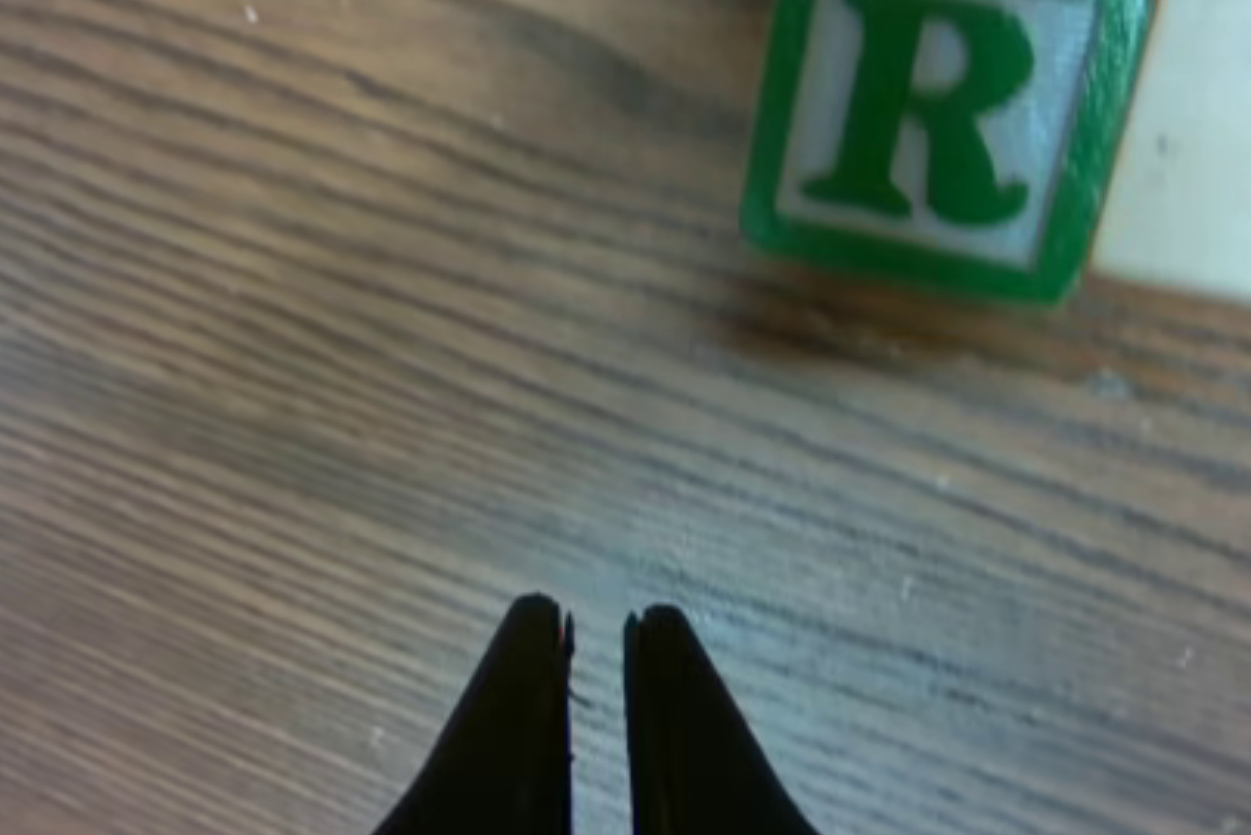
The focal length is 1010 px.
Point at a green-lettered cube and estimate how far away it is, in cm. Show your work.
Pixel: (954, 38)
Opposite edges: (765, 75), (1116, 136)
Span in pixels = sqrt((1116 - 765)^2 + (136 - 75)^2) = 356 px
Physical span ≈ 2.9 cm
Depth = focal length * physical span / span in pixels = 1010 * 2.9 / 356 = 8.2 cm
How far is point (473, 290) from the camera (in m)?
0.14
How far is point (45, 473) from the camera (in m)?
0.16
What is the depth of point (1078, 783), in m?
0.13
